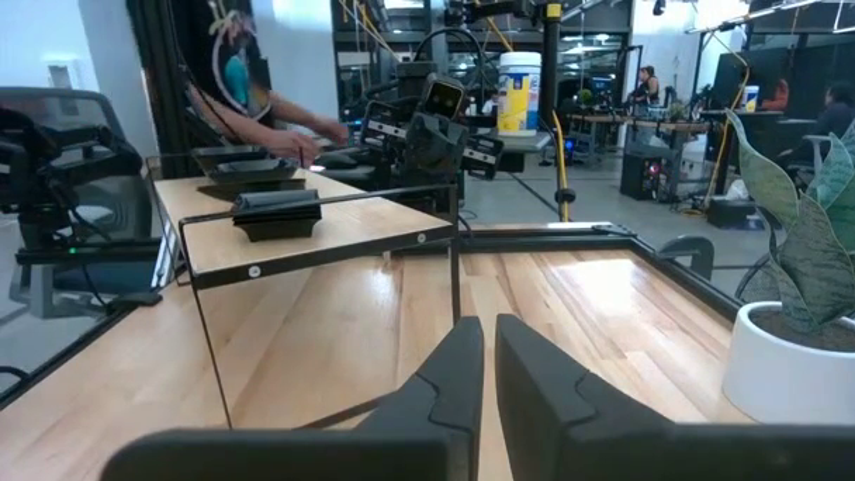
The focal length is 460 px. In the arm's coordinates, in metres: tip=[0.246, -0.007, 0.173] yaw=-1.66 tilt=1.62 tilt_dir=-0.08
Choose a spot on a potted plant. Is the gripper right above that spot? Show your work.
Potted plant: at (807, 356)
Where the gripper would land: below the image
Offset right in the image: about 0.254 m
Offset up in the image: about 0.196 m
Image right, in the arm's axes = (cos(yaw), sin(yaw)) = (cos(-1.66), sin(-1.66)) = (-0.089, -0.996)
Image up, in the arm's axes = (-sin(yaw), cos(yaw)) = (0.996, -0.089)
Move = offset right * image right + offset up * image up = 0.254 * (-0.089, -0.996) + 0.196 * (0.996, -0.089) = (0.173, -0.270) m
Target = tip + move = (0.246, -0.007) + (0.173, -0.270) = (0.419, -0.277) m
Distance to move = sqrt(0.173^2 + (-0.270)^2) = 0.321 m
Lined up (within 0.02 m)? 0.321 >= 0.02, so no
